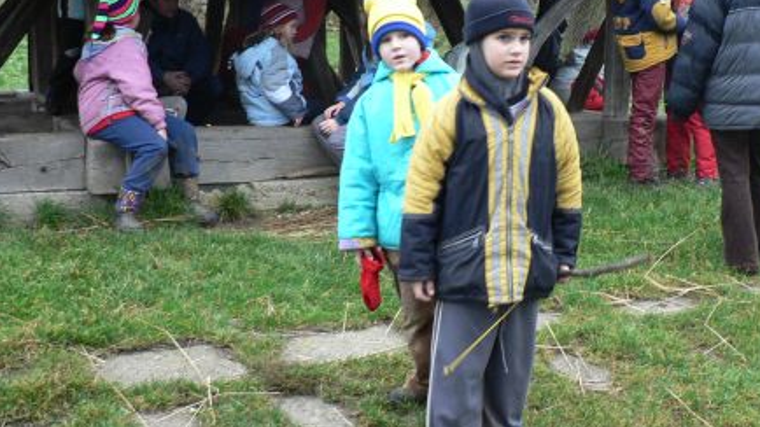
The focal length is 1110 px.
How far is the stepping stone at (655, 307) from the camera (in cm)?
524.2
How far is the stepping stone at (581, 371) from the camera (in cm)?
438.7
